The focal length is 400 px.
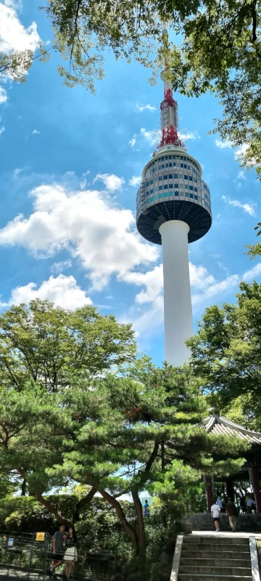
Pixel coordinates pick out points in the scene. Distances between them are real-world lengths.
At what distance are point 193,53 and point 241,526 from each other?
54.7 feet

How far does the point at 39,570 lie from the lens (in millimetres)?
11617

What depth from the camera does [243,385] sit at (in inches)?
675

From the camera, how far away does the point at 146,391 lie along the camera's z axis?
11.8 m

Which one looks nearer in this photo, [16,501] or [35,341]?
[16,501]

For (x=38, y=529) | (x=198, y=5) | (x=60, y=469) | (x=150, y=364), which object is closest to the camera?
(x=198, y=5)

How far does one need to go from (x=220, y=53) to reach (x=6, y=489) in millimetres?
17221

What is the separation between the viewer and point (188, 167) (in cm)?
5831

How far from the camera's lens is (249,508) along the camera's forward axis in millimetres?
18859

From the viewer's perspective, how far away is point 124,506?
14.9 m

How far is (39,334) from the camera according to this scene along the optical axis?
21516mm

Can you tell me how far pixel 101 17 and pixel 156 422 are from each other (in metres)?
10.4

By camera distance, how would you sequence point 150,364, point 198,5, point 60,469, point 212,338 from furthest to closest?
point 212,338 > point 150,364 > point 60,469 > point 198,5

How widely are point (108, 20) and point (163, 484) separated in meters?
10.5

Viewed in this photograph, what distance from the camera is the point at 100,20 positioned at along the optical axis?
8.46m

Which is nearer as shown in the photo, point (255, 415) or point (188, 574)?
point (188, 574)

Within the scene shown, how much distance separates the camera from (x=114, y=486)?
32.5 ft

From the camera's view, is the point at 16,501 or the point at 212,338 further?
the point at 212,338

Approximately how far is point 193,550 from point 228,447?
2981 millimetres

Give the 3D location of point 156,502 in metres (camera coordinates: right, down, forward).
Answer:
(0.95, 7.62, 14.42)

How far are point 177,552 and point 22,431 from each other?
20.8ft

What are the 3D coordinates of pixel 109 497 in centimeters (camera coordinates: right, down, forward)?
(-60, 600, 1162)

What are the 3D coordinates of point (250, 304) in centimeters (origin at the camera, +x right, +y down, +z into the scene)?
(550, 65, 1834)
